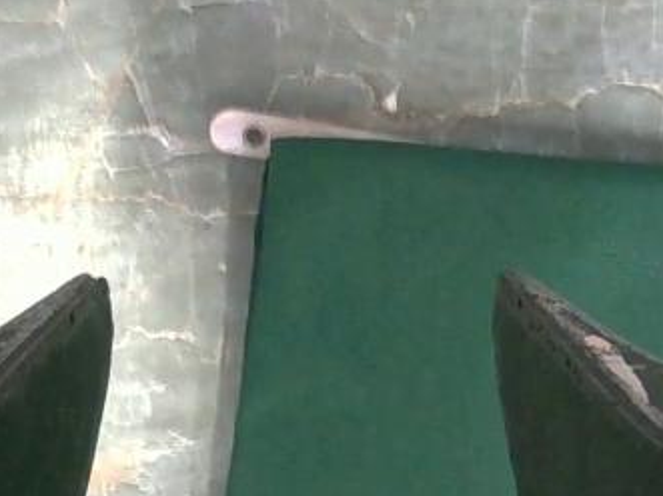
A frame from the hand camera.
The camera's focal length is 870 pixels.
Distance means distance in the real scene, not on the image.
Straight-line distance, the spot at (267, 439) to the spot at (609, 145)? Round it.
about 5 in
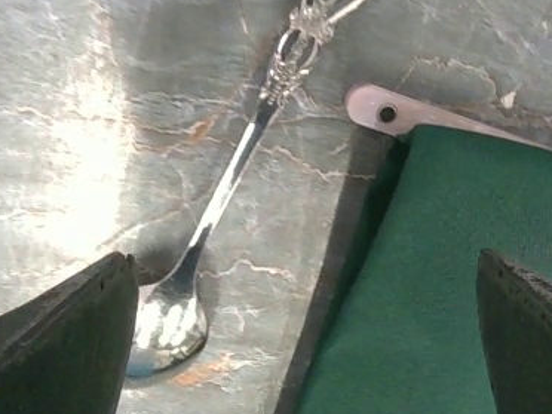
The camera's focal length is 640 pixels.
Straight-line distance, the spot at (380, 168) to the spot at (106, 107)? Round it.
about 3 in
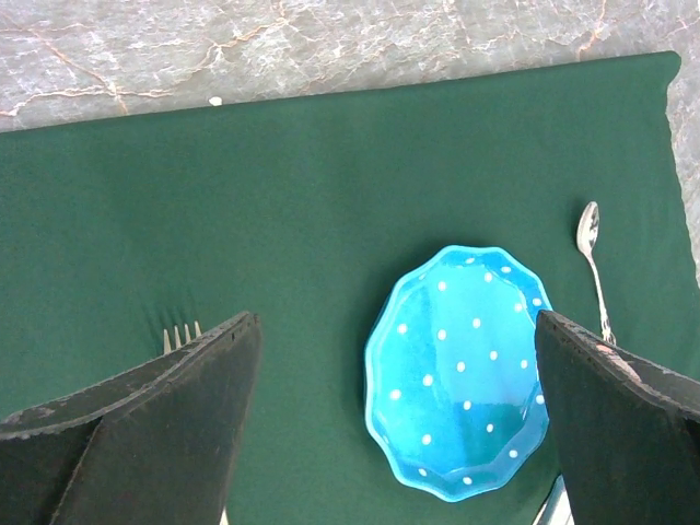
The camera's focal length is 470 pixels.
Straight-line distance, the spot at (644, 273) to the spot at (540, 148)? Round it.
about 8 in
